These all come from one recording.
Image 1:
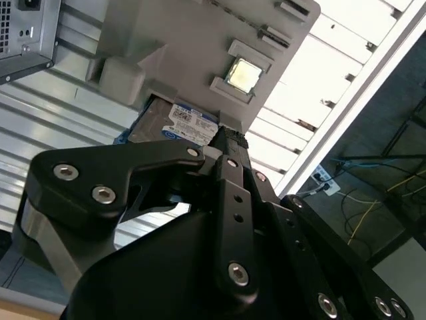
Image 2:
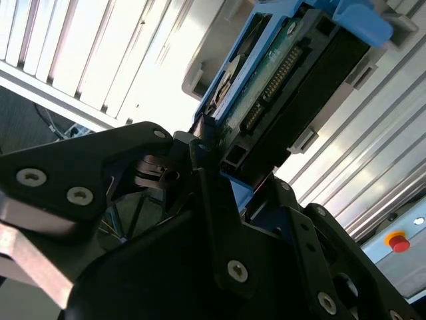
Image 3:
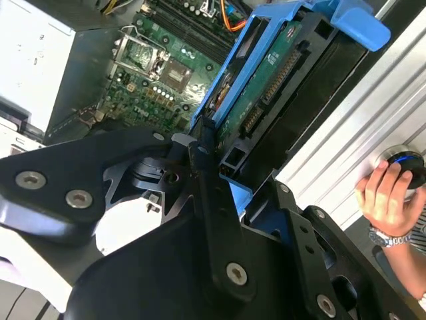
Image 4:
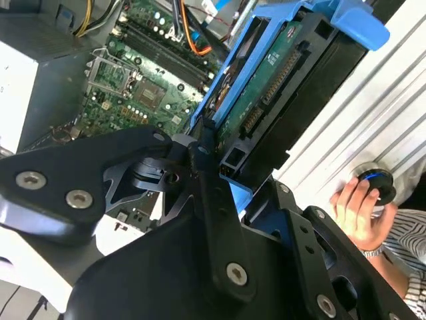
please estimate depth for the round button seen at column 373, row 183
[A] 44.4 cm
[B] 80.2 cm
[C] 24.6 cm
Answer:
A
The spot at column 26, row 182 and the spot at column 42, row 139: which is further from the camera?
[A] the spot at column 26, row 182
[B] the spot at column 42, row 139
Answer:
B
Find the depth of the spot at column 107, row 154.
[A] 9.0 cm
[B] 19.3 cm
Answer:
A
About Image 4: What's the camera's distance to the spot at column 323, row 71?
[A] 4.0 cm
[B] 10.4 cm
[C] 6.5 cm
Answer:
B
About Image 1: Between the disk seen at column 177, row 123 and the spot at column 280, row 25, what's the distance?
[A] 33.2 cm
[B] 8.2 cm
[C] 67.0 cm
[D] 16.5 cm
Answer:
D
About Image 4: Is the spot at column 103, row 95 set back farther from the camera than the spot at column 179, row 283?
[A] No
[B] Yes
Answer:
B
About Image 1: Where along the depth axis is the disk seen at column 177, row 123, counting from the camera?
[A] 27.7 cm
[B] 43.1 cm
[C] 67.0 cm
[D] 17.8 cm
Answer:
A
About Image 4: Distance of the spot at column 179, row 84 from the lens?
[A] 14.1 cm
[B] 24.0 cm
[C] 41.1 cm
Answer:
C
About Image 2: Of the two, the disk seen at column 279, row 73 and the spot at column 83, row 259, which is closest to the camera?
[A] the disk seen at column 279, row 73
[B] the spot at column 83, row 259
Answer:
B
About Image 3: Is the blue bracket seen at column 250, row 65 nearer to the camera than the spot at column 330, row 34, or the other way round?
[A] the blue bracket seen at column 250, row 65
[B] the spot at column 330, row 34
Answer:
B
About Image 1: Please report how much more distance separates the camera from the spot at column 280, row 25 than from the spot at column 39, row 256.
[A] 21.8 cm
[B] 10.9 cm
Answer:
A
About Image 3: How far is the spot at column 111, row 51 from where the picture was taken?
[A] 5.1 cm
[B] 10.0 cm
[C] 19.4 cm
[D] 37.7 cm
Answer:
D
